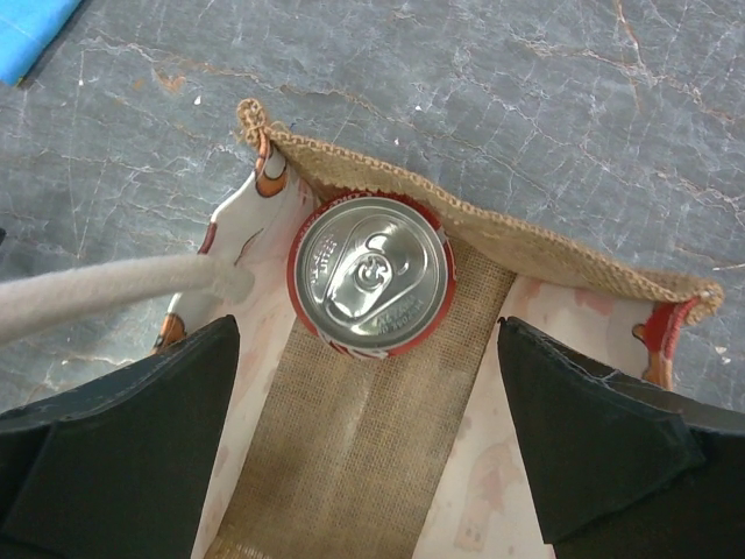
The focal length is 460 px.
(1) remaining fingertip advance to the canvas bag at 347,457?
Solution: 0.8 cm
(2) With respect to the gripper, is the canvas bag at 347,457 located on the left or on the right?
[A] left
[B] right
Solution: [A] left
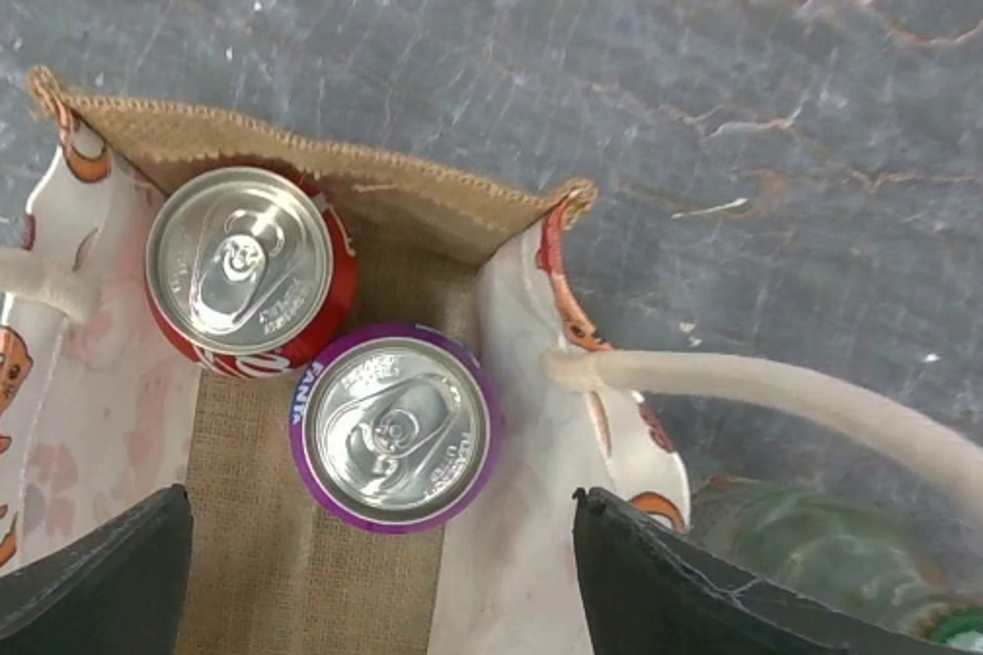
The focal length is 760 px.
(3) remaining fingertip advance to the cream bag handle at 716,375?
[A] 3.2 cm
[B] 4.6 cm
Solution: [A] 3.2 cm
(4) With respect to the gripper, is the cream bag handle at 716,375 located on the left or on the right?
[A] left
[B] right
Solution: [B] right
